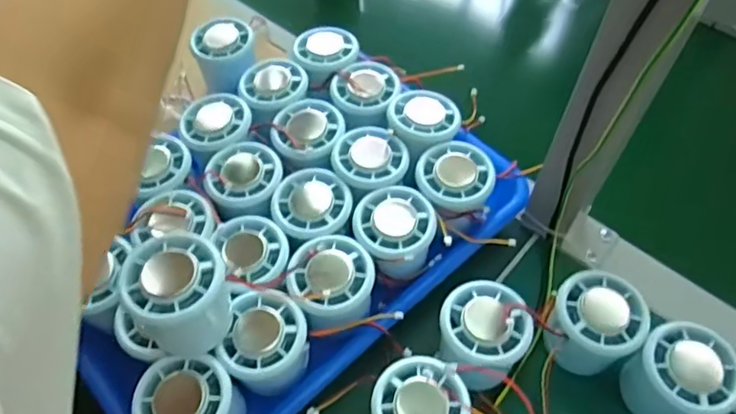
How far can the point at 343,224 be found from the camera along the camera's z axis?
40.3cm

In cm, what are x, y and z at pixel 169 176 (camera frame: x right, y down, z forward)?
(-14.6, -2.2, 42.0)

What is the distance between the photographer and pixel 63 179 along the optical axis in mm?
186

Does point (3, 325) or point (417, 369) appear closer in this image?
point (3, 325)

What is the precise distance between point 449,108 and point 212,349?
0.250 metres

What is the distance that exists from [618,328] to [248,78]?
33.6 centimetres

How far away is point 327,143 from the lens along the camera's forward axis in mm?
432

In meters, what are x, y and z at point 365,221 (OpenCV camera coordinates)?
(-0.002, 0.010, 0.395)

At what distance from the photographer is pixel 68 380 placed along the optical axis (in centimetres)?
20.0

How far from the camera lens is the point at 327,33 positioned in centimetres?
49.0

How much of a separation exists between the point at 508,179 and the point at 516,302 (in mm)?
117

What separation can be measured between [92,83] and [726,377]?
37.2 cm

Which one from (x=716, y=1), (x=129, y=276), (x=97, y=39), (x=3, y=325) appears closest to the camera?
(x=3, y=325)

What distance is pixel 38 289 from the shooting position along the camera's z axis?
17.5cm

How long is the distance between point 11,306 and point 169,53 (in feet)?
0.455

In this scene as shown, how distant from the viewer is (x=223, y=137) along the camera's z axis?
17.28 inches

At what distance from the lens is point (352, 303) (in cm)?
36.5

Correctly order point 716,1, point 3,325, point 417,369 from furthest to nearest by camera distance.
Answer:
point 716,1
point 417,369
point 3,325

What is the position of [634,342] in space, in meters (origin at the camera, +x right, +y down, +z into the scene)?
(0.165, 0.084, 0.353)

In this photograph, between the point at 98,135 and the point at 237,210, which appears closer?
the point at 98,135

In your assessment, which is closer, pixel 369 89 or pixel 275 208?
pixel 275 208

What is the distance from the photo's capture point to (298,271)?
37.6 centimetres

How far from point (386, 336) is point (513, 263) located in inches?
4.98
